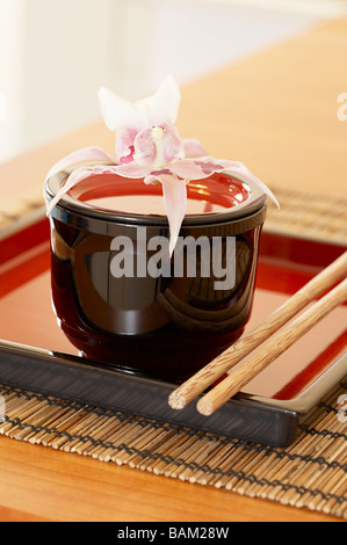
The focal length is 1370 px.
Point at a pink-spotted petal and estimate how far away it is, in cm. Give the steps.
Location: (172, 203)
Opposite edges: (168, 174), (171, 255)
Size in the image = sqrt((171 - 168)^2 + (255 - 174)^2) = 81 px
Physical size: about 3.5 cm
Depth = focal length * physical size / size in the image = 1370 * 3.5 / 81 = 59.2 cm
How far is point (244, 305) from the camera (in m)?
0.635
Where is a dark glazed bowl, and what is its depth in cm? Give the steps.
Location: (145, 299)
Opposite edges: (52, 274), (252, 285)
Size in the image = sqrt((252 - 52)^2 + (285 - 274)^2) = 200 px
Physical size: about 9.0 cm
Depth = focal length * physical size / size in the image = 1370 * 9.0 / 200 = 61.6 cm
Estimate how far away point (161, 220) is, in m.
0.595
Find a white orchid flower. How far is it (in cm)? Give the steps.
Location: (152, 152)
Opposite edges: (76, 152), (277, 203)
Size in the image = sqrt((277 - 76)^2 + (203 - 152)^2) = 207 px
Physical size: about 9.3 cm
Depth = focal length * physical size / size in the image = 1370 * 9.3 / 207 = 61.6 cm
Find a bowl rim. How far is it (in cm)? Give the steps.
Location: (149, 217)
Opposite edges: (47, 201), (260, 208)
Size in the image = sqrt((260 - 47)^2 + (208 - 201)^2) = 213 px
Physical size: about 9.5 cm
Depth = focal length * physical size / size in the image = 1370 * 9.5 / 213 = 61.1 cm
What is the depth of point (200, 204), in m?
0.654
